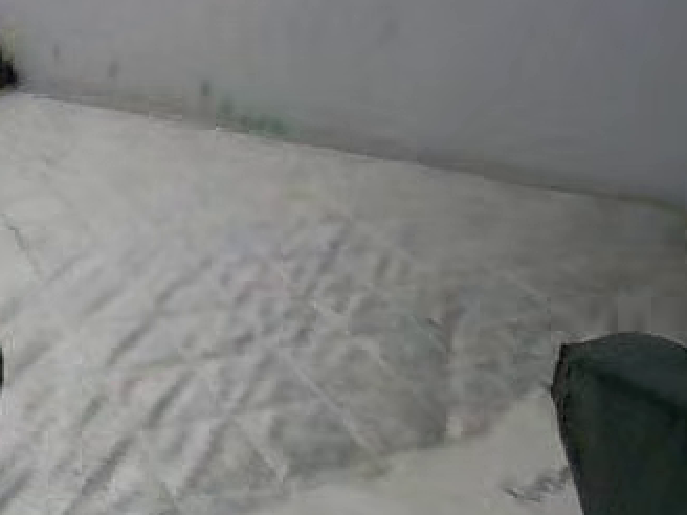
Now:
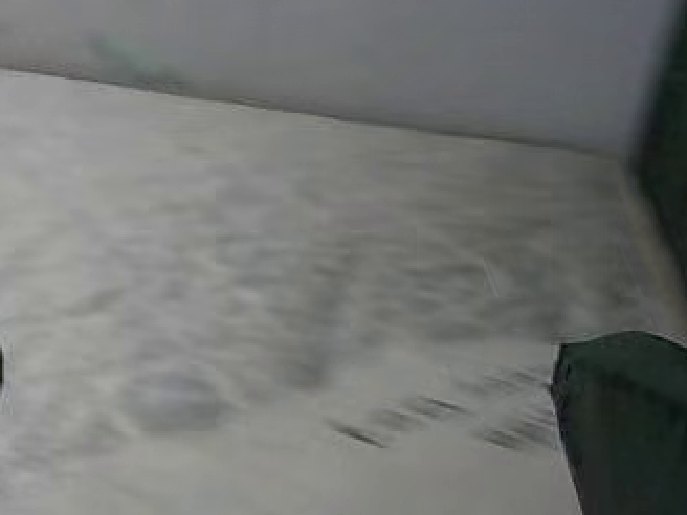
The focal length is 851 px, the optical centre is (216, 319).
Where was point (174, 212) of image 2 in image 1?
[290, 260]
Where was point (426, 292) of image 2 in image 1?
[524, 345]
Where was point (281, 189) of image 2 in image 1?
[384, 239]
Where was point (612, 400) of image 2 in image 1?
on the gripper
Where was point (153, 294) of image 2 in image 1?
[281, 339]
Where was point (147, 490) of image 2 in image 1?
out of view
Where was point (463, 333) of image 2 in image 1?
hidden
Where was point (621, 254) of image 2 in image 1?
out of view
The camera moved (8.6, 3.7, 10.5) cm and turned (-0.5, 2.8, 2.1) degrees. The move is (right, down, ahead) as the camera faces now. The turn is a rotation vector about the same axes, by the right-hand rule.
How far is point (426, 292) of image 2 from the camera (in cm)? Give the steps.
In image 1: (524, 345)
Lens distortion: small
With the camera's turn undone = (524, 345) rotated by (0.5, -2.8, -2.1) degrees = (478, 327)
Parallax in x = 478 − 426 = 52 px
Pixels from centre = 478 − 216 = 262 px
Depth = (focal length × move right − pixels from centre × move ahead) / parallax = (851 × 8.6 − 262 × 10.5) / 52 = (7318.6 − 2751) / 52 = 4567.6 / 52 = 87.8 cm
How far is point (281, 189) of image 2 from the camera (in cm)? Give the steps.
In image 1: (384, 239)
Lens distortion: small
With the camera's turn undone = (384, 239) rotated by (0.5, -2.8, -2.1) degrees = (338, 227)
Parallax in x = 338 − 281 = 57 px
Pixels from centre = 338 − 216 = 122 px
Depth = (focal length × move right − pixels from centre × move ahead) / parallax = (851 × 8.6 − 122 × 10.5) / 57 = (7318.6 − 1281) / 57 = 6037.6 / 57 = 105.9 cm
